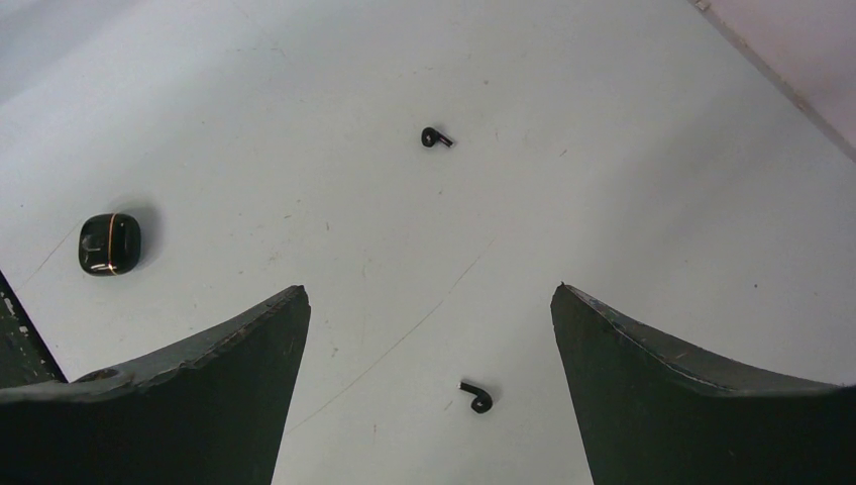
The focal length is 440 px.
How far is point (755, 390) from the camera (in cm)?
6.2
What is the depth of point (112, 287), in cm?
36.9
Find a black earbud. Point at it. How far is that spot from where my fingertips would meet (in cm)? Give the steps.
Where the fingertips would meet: at (430, 294), depth ≈ 14.9 cm
Black earbud: at (483, 403), depth ≈ 35.6 cm
Ahead = object depth - fingertip depth = 35.6 - 14.9 = 20.7 cm
Right of the fingertips ≈ 4.3 cm
Down from the fingertips ≈ 11.3 cm
Straight-line distance = sqrt(ahead^2 + right^2 + down^2) = sqrt(20.7^2 + 4.3^2 + 11.3^2) = 24.0 cm
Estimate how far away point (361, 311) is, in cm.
37.5
